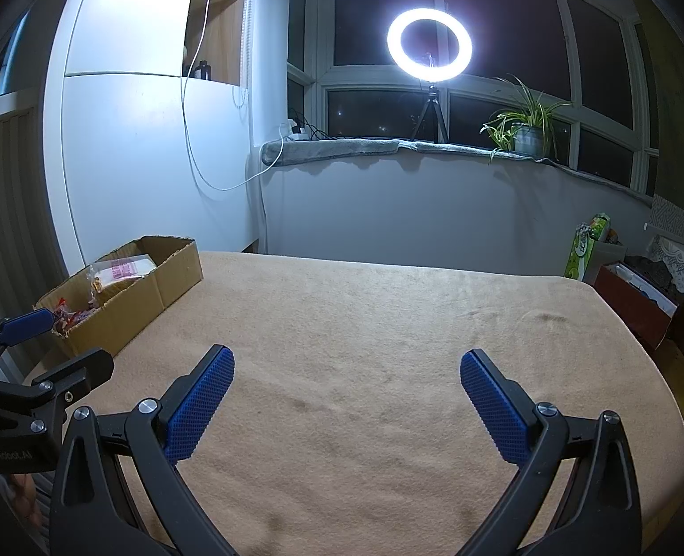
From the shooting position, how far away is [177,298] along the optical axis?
336mm

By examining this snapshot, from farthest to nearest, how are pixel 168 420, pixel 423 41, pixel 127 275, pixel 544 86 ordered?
pixel 544 86, pixel 423 41, pixel 127 275, pixel 168 420

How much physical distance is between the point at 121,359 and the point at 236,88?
762 mm

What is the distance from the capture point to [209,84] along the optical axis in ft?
1.67

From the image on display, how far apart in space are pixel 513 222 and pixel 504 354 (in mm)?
647

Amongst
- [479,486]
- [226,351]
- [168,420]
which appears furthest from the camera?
[479,486]

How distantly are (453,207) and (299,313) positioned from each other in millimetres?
615

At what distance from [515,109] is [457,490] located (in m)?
1.69

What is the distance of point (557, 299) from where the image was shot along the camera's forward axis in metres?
0.31

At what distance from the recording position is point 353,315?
1.026 feet

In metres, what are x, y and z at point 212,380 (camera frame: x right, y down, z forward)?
(-0.047, 0.037, 0.087)

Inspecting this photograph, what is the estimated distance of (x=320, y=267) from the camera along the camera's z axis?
0.42 meters

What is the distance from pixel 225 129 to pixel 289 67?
0.58m

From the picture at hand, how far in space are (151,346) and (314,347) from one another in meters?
0.19

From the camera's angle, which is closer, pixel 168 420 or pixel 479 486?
pixel 168 420

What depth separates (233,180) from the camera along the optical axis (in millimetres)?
725

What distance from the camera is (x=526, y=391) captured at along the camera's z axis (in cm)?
19.2

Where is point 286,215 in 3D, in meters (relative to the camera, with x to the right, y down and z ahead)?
(-0.180, -0.202, 0.858)

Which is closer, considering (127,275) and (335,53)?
(127,275)

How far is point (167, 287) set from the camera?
31.4 centimetres

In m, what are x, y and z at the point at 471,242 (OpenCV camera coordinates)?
(0.396, -0.107, 0.769)

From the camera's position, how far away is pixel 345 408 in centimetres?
19.9

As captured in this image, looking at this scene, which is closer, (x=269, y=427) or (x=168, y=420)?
(x=168, y=420)
